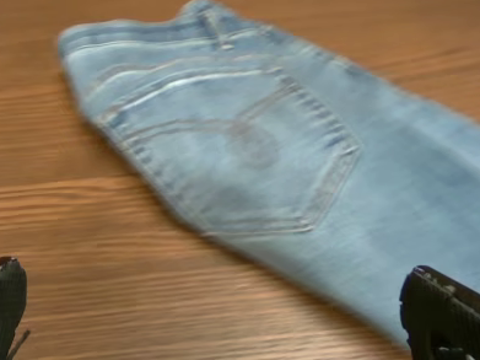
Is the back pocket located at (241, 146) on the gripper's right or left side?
right
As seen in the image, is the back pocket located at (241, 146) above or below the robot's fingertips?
above
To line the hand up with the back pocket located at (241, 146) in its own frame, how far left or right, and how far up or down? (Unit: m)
right: 0.015 m and down: 0.037 m
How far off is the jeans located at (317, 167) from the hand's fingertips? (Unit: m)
approximately 0.143 m
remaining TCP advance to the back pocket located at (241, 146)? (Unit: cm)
approximately 14.1 cm
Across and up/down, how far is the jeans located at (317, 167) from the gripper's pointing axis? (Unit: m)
right: 0.057 m and down: 0.041 m
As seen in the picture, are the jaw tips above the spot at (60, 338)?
yes
